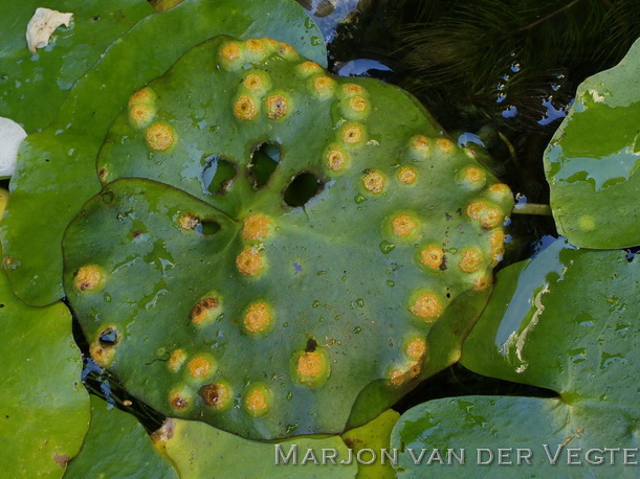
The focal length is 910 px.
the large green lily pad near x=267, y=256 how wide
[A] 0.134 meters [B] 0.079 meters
B
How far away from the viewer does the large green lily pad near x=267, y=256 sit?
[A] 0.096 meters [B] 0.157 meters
B
